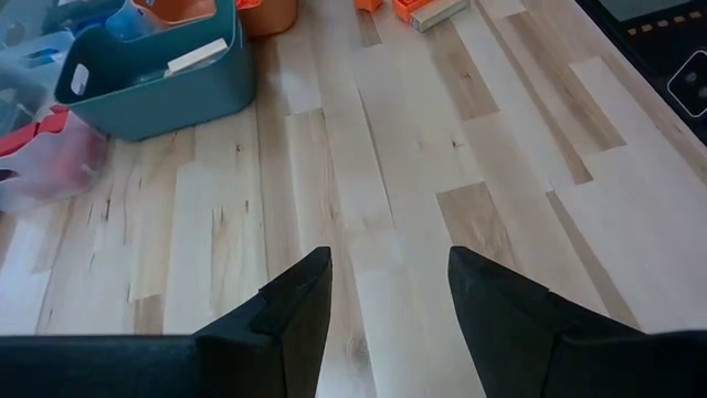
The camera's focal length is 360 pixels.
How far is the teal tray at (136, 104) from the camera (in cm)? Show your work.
Actual size ≈ 21.1 cm
Edges: (57, 97), (251, 54)
Size in pixels = √((251 - 57)² + (97 - 54)²) = 199 px
Depth = focal length · actual size / size in pixels = 360 · 21.1 / 199 = 38.2 cm
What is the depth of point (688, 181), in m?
0.29
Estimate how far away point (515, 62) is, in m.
0.39
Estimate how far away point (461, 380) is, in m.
0.26
